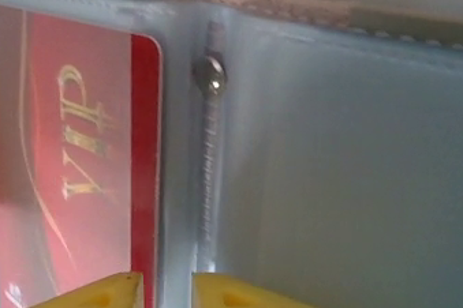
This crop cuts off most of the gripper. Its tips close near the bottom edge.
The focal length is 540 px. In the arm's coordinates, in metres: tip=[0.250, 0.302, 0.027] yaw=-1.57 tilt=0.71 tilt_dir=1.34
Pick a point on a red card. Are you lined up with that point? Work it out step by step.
Red card: at (70, 89)
Where the gripper would land if lowered straight down: (197, 275)
Gap right in the image ≈ -0.029 m
Gap up in the image ≈ 0.031 m
Image right, in the arm's axes = (cos(yaw), sin(yaw)) = (cos(-1.57), sin(-1.57)) = (0.001, -1.000)
Image up, in the arm's axes = (-sin(yaw), cos(yaw)) = (1.000, 0.001)
Move = gap right × image right + gap up × image up = -0.029 × (0.001, -1.000) + 0.031 × (1.000, 0.001) = (0.031, 0.029) m
Goal = tip + move = (0.250, 0.302) + (0.031, 0.029) = (0.281, 0.331) m
Distance to move = √(0.031² + 0.029²) = 0.042 m
Lined up (within 0.02 m)? 0.042 ≥ 0.02, so no
